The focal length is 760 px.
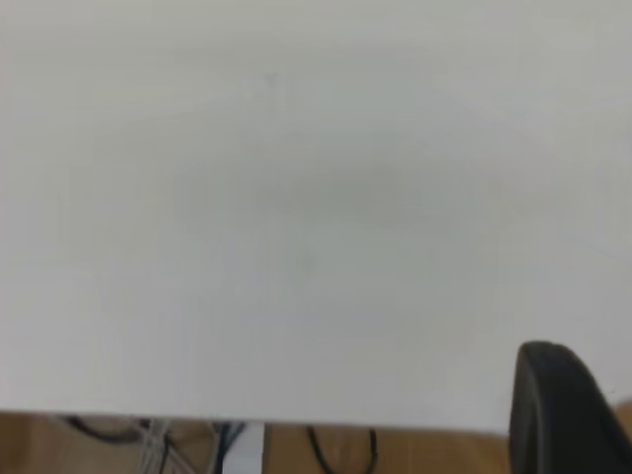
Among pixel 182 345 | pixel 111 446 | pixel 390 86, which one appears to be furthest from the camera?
pixel 111 446

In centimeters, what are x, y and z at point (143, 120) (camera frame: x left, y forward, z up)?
(12.0, 53.1, 8.2)

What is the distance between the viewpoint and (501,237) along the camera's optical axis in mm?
489

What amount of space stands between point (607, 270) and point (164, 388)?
0.927ft

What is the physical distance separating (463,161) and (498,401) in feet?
0.522

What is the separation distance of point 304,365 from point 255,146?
0.155m

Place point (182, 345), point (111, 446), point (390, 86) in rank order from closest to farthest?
point (182, 345)
point (390, 86)
point (111, 446)

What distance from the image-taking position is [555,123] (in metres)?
0.516

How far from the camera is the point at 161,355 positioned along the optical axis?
1.546 feet

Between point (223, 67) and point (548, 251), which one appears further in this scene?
point (223, 67)

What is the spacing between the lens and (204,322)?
1.566 feet

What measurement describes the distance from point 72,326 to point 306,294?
0.147 meters

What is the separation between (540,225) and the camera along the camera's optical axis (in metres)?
0.490

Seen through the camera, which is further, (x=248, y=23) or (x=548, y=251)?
(x=248, y=23)

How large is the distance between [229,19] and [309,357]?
25.8 centimetres

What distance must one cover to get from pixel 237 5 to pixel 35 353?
0.926ft

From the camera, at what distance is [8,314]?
485mm

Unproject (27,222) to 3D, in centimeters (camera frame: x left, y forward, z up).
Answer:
(19.0, 50.7, 1.0)

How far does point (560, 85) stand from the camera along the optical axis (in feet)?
1.726

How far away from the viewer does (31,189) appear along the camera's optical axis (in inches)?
20.32

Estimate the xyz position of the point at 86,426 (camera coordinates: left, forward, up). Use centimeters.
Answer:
(33.0, 111.3, -27.2)

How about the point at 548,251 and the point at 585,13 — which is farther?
the point at 585,13

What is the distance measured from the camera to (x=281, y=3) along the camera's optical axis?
56.1 cm
